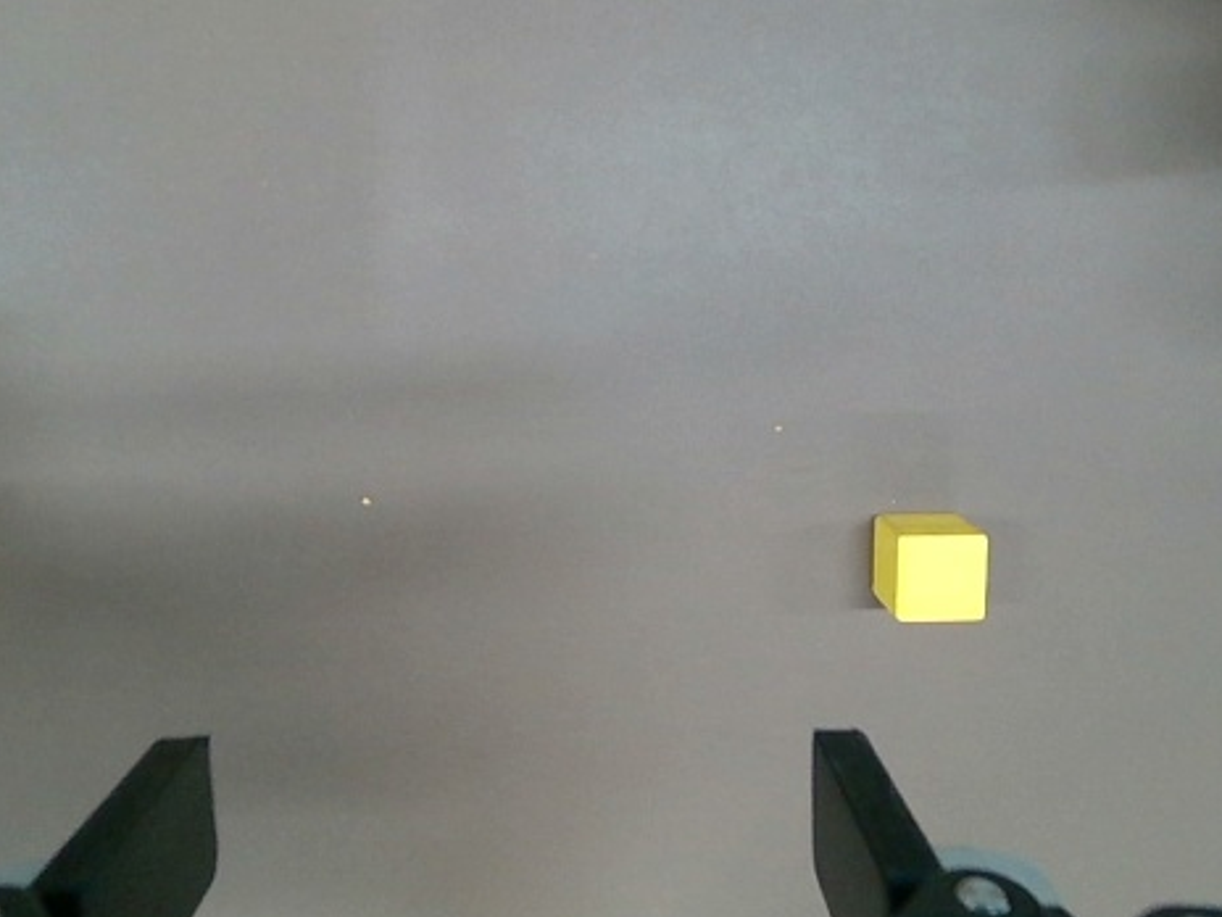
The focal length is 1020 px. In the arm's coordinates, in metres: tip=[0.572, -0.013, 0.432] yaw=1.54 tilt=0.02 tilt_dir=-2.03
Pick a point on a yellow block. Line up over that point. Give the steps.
Yellow block: pixel (928, 554)
Going straight down, the gripper lands at: (572, 404)
Offset right in the picture: about 0.197 m
Offset up in the picture: about -0.079 m
Picture right, in the arm's axes = (cos(yaw), sin(yaw)) = (cos(1.54), sin(1.54)) = (0.031, 1.000)
Picture up, in the arm's axes = (-sin(yaw), cos(yaw)) = (-1.000, 0.031)
Move = offset right * picture right + offset up * picture up = 0.197 * (0.031, 1.000) + (-0.079) * (-1.000, 0.031) = (0.085, 0.195) m
Goal = tip + move = (0.572, -0.013) + (0.085, 0.195) = (0.657, 0.182) m
Distance to move = sqrt(0.085^2 + 0.195^2) = 0.213 m
Lined up already (within 0.02 m)? 0.213 >= 0.02, so no
